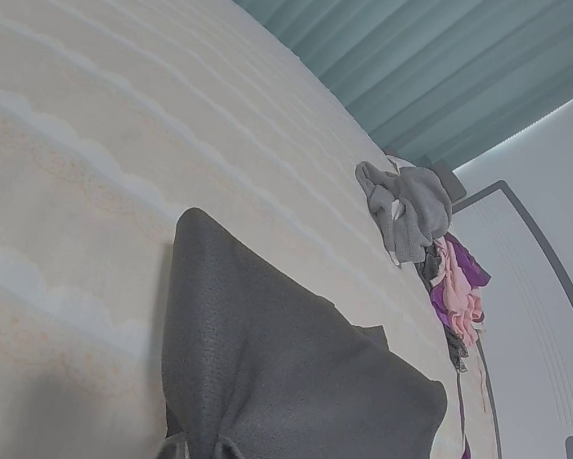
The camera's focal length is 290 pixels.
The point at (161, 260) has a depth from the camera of 128 mm.
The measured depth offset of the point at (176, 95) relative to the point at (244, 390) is 107 mm.
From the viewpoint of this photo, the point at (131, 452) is 71 mm away.
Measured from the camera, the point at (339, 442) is 155 mm away.
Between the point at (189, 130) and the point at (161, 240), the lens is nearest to the point at (161, 240).
